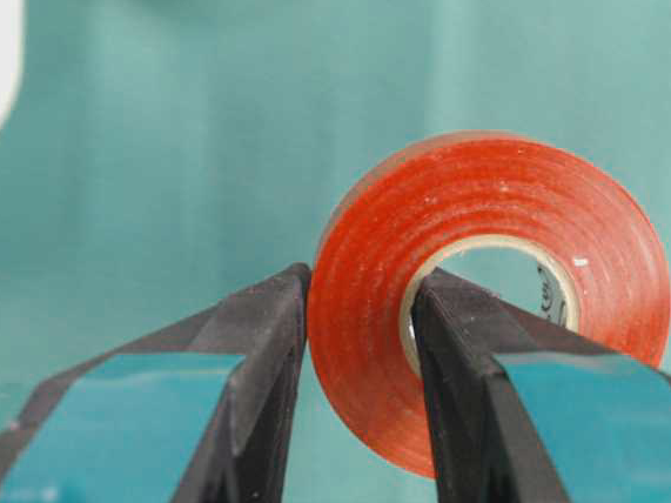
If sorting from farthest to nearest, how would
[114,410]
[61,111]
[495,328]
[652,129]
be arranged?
1. [652,129]
2. [61,111]
3. [495,328]
4. [114,410]

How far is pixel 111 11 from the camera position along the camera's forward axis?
8.93 inches

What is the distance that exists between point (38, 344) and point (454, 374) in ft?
0.537

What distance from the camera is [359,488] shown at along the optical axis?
243mm

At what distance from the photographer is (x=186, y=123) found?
0.232m

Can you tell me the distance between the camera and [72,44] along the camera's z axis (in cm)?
22.5

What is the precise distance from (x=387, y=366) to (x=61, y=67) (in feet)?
0.483

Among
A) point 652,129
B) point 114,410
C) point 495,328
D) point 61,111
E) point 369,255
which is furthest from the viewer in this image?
point 652,129

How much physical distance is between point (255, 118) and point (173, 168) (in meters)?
0.030

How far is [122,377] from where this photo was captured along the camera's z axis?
8.6 centimetres

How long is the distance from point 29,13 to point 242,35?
0.063m

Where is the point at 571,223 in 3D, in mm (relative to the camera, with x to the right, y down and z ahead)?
(42, -5, 133)

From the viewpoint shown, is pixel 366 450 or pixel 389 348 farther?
pixel 366 450

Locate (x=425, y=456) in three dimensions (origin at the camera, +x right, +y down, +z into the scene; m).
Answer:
(0.017, 0.039, 0.143)

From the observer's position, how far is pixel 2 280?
0.225 meters

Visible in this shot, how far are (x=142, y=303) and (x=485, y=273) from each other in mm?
111

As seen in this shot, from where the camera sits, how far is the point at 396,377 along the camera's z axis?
0.140m

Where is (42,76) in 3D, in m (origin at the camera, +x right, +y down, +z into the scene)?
(-0.088, -0.052, 0.224)

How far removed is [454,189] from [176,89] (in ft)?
0.414

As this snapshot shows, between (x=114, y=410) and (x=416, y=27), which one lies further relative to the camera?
(x=416, y=27)

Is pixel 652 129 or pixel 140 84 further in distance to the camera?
pixel 652 129

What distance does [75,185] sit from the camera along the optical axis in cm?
22.7

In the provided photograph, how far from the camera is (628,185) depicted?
10.02 inches
